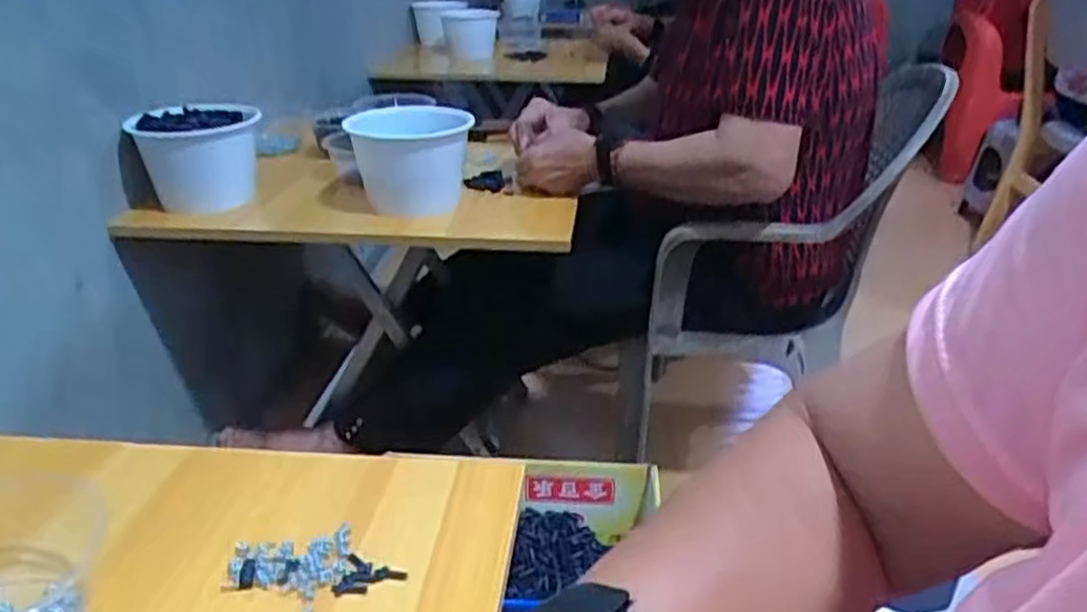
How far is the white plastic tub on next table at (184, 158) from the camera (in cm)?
105.9
